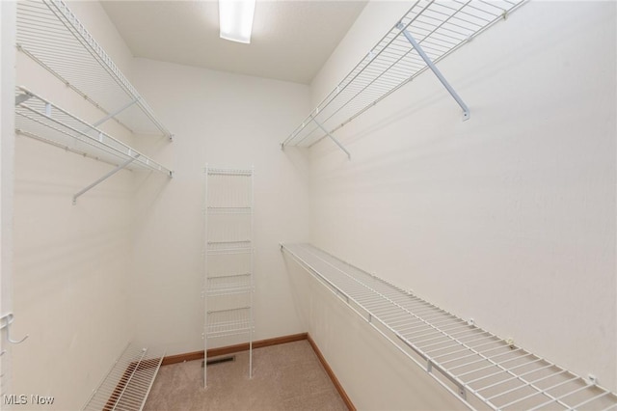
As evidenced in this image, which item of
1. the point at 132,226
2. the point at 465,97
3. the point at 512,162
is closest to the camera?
the point at 512,162

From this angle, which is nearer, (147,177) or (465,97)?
(465,97)

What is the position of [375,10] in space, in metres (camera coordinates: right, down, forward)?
(0.40, -1.17, 1.39)

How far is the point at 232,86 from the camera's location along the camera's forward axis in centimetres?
228

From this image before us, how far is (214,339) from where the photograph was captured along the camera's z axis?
7.25 ft

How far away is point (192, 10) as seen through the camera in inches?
60.2

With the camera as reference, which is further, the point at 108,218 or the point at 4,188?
the point at 108,218

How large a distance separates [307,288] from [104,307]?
63.4 inches

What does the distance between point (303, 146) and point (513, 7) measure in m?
1.92

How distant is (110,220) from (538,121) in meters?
2.38

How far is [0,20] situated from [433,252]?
143cm

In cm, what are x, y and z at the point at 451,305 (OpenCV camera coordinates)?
(57, 39, 92)

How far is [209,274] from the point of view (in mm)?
2213

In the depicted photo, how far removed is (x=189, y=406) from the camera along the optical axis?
1.66 m

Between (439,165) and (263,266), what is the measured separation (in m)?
1.89

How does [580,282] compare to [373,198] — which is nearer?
[580,282]

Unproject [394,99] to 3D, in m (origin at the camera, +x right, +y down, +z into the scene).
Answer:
(0.46, -0.56, 1.24)

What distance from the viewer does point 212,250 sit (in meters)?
2.21

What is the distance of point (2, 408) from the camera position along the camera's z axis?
1.66 ft

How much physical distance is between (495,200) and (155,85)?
2603mm

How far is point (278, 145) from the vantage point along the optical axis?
95.0 inches

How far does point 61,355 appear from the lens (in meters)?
1.21

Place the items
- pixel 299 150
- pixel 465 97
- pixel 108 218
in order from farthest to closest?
pixel 299 150 → pixel 108 218 → pixel 465 97
